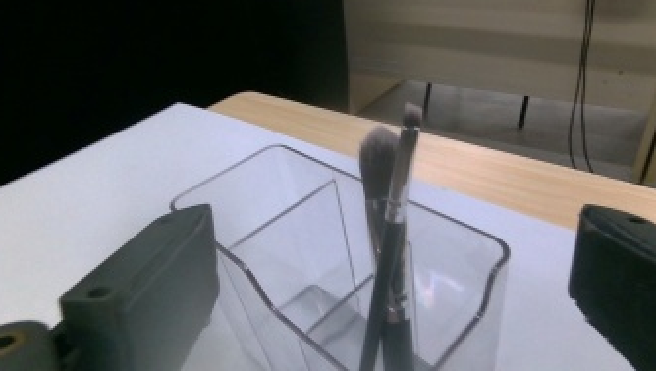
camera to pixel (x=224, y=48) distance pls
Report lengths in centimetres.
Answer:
97.7 centimeters
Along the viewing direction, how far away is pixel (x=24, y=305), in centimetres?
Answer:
29.9 centimeters
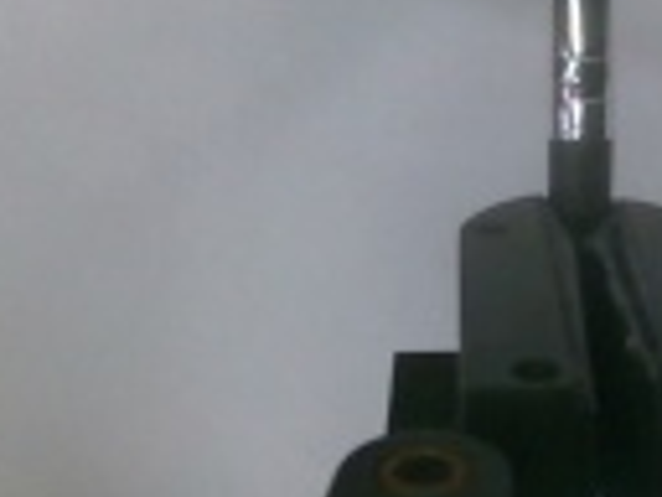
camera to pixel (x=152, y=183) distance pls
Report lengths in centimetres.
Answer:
20.0 centimeters
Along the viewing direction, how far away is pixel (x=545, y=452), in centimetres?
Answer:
6.4 centimeters
